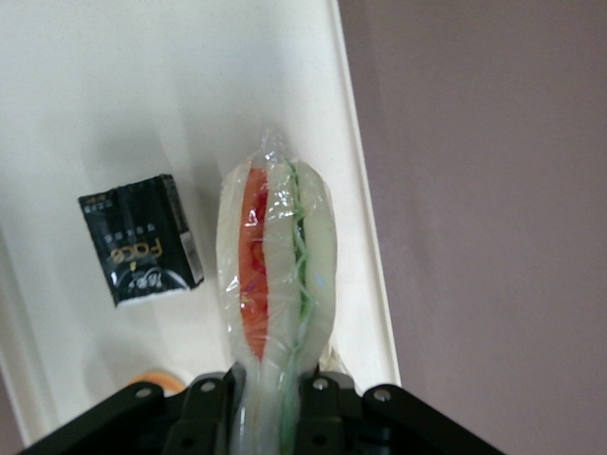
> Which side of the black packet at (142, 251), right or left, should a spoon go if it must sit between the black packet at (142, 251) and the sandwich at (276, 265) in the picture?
right
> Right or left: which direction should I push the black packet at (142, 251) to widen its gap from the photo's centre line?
left
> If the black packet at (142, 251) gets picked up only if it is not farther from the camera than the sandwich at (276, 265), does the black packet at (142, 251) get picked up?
no
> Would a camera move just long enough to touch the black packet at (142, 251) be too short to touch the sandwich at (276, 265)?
no
